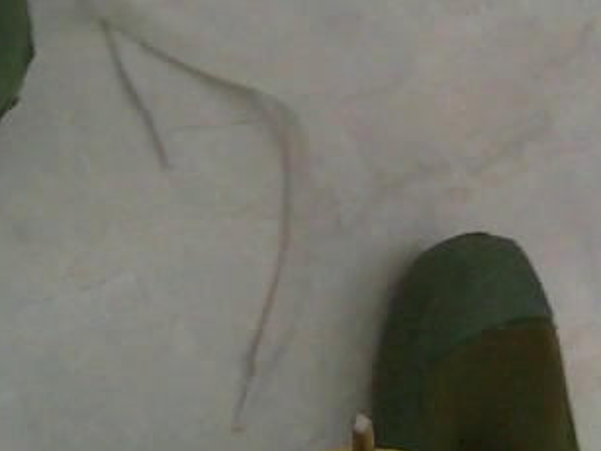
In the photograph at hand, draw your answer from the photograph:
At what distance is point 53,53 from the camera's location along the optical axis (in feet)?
0.799

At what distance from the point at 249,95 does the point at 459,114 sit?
12.7cm

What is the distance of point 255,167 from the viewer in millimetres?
287

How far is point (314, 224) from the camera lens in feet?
0.986

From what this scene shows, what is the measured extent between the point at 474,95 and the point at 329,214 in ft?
0.410

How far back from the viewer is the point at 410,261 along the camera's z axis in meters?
0.333

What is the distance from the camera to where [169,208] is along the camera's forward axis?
261 millimetres

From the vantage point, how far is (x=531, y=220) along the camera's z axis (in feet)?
1.309

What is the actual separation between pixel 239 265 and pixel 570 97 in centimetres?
26.7

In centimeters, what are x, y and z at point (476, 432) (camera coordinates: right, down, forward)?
(6.6, 7.7, 28.6)

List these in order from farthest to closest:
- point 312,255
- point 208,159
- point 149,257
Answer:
point 312,255
point 208,159
point 149,257

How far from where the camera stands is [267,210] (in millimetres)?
287

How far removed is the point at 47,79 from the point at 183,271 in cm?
7.4

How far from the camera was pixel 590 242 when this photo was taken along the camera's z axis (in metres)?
0.434

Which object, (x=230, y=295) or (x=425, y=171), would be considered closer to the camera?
(x=230, y=295)

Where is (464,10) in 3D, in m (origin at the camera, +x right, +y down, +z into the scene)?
(0.085, -0.111, 0.390)

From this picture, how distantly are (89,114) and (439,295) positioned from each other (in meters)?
0.143

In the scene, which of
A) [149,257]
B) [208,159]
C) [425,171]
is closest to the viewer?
[149,257]

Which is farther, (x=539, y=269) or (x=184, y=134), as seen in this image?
(x=539, y=269)

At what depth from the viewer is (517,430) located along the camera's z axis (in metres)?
0.291

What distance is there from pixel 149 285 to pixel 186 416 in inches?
1.73

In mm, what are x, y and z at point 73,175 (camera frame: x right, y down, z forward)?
(-69, -15, 241)

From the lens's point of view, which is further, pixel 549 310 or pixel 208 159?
pixel 549 310
